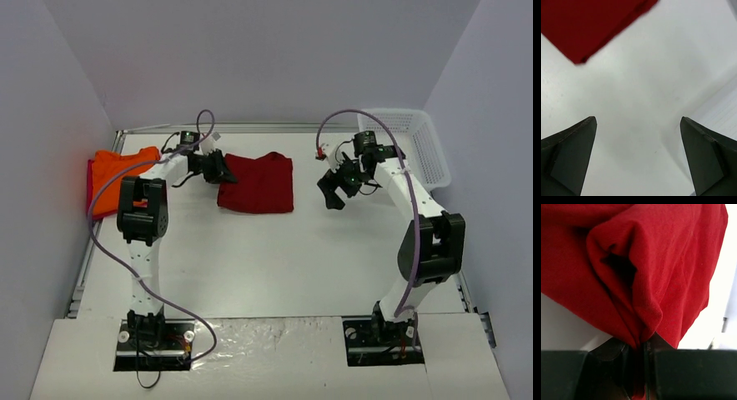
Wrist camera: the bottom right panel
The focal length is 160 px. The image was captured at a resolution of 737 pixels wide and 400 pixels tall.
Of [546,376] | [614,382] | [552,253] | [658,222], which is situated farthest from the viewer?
[658,222]

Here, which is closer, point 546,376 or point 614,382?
point 546,376

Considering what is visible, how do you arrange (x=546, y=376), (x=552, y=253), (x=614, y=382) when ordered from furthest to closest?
(x=552, y=253), (x=614, y=382), (x=546, y=376)

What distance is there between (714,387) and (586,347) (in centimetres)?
12.3

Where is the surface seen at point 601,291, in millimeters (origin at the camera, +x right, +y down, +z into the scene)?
(-22, -6, 97)

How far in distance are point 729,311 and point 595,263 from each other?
0.843 meters

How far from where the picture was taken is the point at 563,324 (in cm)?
11.3

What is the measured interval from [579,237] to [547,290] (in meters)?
0.036

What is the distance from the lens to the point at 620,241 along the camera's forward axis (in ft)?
0.308

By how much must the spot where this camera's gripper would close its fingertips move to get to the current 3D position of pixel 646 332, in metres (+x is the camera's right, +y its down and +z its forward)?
(0.003, 0.000, -0.049)

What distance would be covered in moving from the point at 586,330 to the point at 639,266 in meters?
0.070

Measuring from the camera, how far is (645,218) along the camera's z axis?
103mm

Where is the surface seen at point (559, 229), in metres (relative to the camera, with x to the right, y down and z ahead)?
(-0.045, -0.040, 0.091)

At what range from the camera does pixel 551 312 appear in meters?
0.104

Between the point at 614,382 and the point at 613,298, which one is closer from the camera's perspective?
the point at 614,382

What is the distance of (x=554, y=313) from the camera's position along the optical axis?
10.6cm

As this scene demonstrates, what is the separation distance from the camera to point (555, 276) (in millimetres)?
90

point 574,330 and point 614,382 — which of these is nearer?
point 614,382

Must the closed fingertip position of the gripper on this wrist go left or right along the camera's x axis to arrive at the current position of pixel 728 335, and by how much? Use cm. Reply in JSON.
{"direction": "right", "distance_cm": 49.0}

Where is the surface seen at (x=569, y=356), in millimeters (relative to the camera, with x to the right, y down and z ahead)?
(-15, 12, 35)

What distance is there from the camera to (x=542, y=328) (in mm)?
103

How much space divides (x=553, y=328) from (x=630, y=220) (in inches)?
3.36

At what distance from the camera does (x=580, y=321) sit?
12.4 cm

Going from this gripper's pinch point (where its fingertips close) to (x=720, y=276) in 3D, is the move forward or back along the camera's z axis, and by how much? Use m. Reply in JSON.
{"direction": "forward", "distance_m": 0.318}

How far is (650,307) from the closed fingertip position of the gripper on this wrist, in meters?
0.052

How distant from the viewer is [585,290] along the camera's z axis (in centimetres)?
9.4
